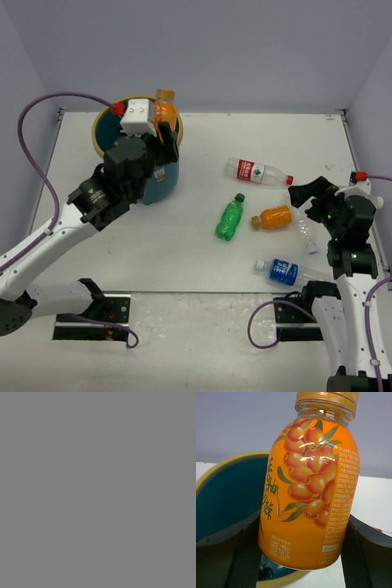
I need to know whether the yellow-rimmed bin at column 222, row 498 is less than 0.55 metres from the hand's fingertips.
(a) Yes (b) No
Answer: a
